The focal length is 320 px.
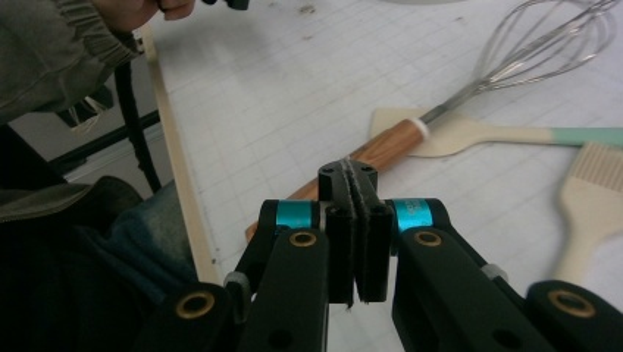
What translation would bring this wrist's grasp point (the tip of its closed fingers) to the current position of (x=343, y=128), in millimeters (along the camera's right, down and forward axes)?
(14, -40, 117)

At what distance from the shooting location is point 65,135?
4.935ft

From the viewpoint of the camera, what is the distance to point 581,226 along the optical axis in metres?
0.148

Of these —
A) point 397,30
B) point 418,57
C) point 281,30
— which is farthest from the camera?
point 281,30

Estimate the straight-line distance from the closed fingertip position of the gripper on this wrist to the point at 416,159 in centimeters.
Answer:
10.6

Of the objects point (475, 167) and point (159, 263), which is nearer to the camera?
point (475, 167)

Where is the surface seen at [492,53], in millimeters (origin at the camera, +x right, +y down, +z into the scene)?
(135, -91, 237)

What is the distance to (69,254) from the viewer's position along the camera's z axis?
288 millimetres

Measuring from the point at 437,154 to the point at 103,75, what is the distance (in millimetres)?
340

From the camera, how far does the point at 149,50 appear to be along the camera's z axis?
37.9cm

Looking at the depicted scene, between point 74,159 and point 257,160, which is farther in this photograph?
point 74,159

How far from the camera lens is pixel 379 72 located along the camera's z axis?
255mm

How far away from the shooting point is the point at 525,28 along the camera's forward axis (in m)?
0.244

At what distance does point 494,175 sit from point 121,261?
0.324 meters

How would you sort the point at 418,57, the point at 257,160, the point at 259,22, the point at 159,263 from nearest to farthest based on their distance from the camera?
the point at 257,160
the point at 418,57
the point at 159,263
the point at 259,22

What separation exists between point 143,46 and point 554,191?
43.9 cm

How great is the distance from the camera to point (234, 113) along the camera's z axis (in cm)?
27.0

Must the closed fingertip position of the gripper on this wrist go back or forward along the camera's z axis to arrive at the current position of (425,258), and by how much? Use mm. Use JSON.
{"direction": "back", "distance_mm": 49}

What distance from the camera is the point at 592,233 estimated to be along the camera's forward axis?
5.73 inches

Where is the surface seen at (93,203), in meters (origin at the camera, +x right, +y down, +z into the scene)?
(-0.255, 0.033, 0.370)

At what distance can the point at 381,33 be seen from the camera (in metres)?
0.285

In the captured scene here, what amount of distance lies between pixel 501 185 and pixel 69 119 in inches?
74.28

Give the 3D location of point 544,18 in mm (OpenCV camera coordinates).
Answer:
(181, -122, 246)

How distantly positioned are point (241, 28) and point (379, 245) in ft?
1.121

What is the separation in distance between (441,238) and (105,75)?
38.1 cm

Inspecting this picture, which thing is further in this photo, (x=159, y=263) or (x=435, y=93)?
(x=159, y=263)

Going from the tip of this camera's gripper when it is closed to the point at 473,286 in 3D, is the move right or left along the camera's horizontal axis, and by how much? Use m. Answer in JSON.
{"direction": "right", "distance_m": 0.020}
